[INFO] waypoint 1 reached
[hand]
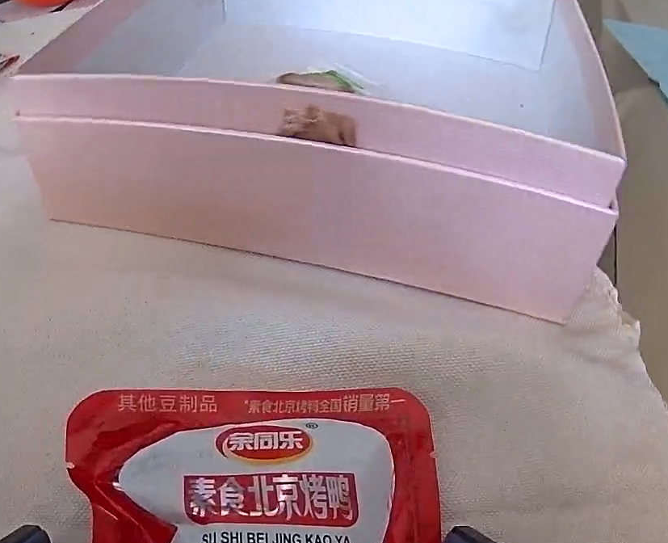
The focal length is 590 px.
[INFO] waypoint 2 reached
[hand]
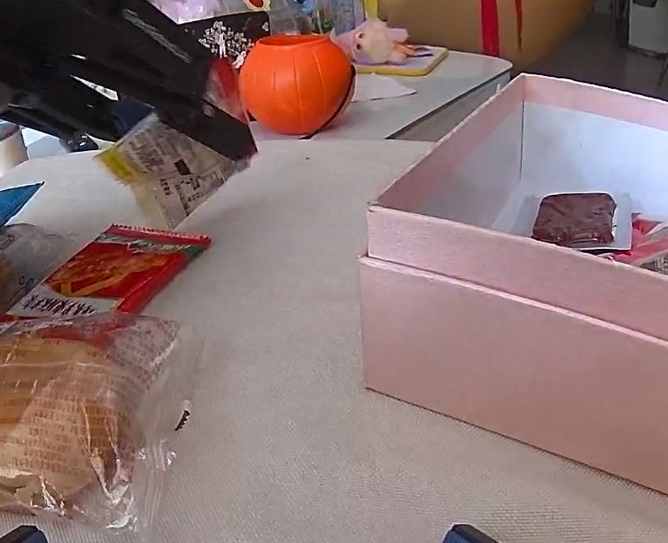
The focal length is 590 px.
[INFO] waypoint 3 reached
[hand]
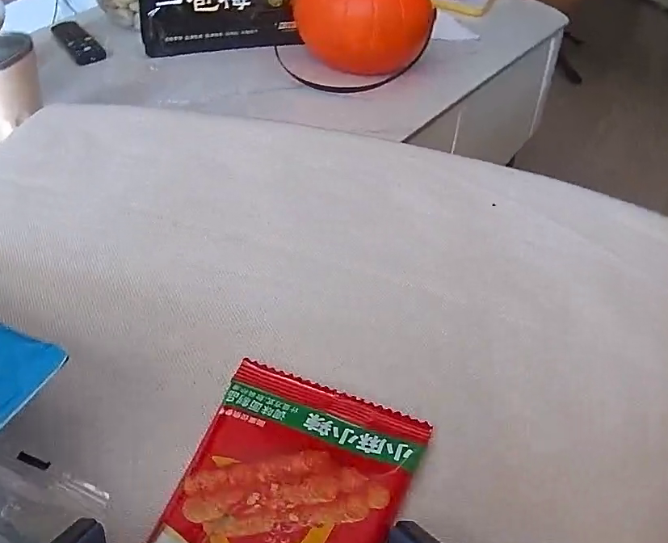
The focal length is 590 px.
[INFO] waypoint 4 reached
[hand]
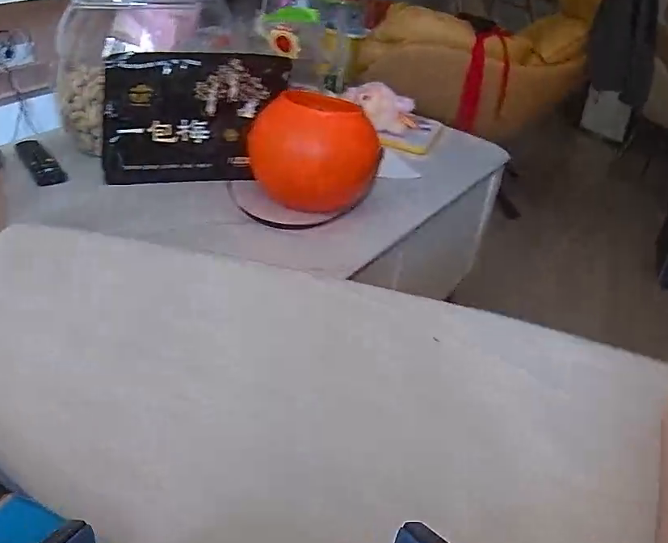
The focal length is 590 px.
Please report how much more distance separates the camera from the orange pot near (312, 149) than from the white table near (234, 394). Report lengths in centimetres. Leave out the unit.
41
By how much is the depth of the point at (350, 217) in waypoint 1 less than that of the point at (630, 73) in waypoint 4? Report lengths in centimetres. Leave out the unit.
147
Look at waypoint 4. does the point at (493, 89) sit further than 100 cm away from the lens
yes
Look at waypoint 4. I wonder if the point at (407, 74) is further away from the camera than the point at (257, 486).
yes
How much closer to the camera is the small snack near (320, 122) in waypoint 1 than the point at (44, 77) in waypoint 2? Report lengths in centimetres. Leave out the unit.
5
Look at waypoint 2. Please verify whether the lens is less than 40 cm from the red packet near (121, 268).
yes
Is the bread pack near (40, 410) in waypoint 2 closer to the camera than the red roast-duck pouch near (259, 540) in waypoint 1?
no
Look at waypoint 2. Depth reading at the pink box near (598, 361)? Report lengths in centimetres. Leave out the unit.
15
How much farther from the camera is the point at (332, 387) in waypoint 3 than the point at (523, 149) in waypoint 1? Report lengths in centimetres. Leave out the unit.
3
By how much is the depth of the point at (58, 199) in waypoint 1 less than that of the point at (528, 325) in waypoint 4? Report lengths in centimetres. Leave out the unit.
12
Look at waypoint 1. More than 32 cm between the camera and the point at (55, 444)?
no
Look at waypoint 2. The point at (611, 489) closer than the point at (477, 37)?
yes
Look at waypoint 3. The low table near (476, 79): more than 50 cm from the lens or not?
yes
